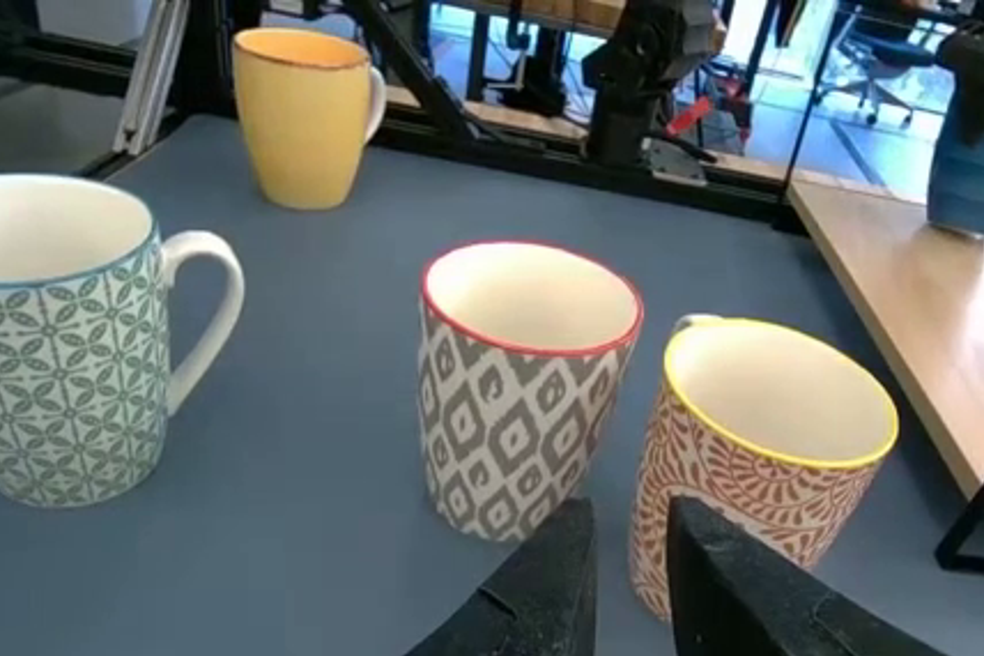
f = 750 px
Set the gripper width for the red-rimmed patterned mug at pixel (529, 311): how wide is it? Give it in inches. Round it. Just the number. 3
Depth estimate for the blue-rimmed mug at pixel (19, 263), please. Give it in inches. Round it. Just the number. 11
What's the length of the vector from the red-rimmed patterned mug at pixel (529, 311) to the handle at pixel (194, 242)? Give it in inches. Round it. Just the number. 5
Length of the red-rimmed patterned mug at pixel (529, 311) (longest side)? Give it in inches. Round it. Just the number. 5
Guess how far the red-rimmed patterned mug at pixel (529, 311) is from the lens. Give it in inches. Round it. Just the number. 12
